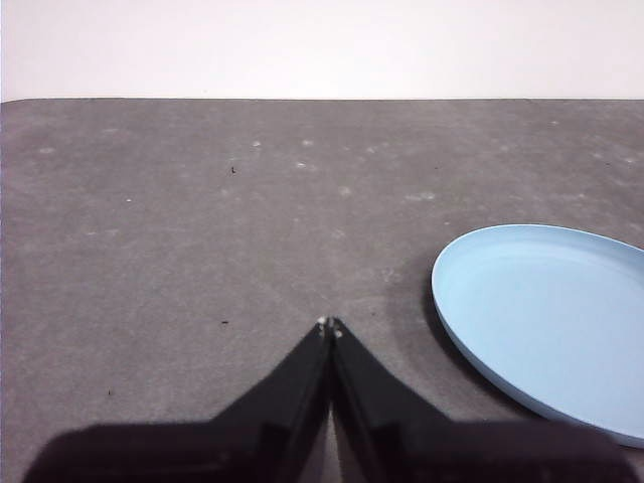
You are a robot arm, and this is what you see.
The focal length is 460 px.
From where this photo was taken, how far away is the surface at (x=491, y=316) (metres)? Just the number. 0.315
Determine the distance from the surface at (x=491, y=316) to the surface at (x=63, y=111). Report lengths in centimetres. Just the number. 64.4
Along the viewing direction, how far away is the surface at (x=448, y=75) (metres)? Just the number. 0.785
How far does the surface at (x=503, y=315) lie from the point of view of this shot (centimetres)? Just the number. 31.7
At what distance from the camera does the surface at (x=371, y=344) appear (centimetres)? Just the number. 29.4
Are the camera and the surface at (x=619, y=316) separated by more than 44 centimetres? No.
